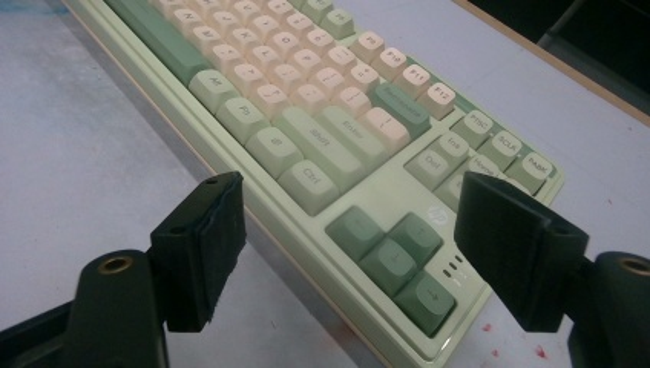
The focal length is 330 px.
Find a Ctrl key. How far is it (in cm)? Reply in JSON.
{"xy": [311, 189], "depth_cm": 14.1}
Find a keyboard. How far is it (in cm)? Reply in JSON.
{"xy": [299, 103], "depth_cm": 17.3}
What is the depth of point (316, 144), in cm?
15.5
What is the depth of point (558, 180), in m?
0.19
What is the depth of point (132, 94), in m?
0.18
